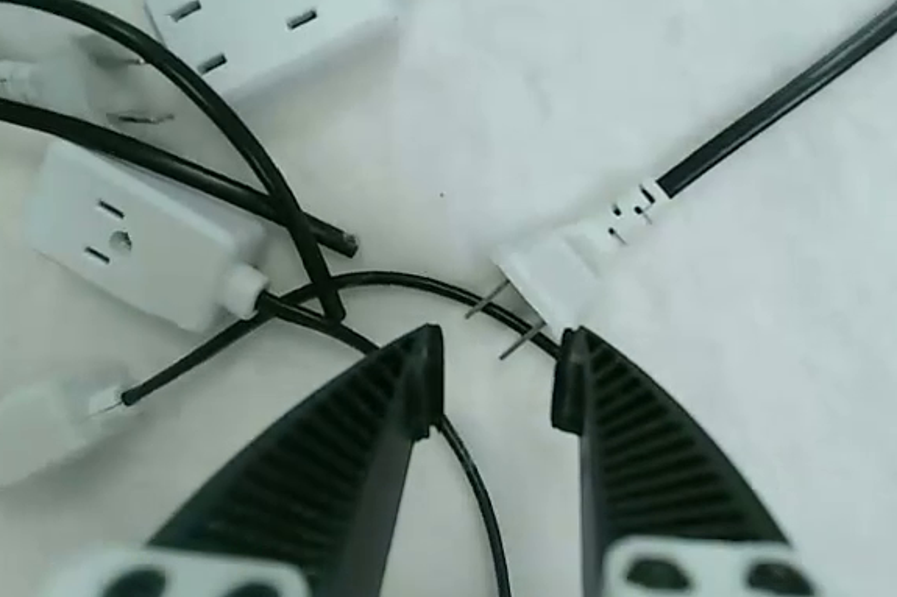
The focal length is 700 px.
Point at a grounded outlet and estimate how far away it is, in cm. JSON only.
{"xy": [133, 240], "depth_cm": 16.5}
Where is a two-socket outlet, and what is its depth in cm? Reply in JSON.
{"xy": [275, 2], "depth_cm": 16.4}
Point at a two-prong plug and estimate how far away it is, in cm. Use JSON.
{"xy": [559, 273], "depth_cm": 17.0}
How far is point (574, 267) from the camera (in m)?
0.170
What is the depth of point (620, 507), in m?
0.088
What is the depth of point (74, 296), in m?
0.185
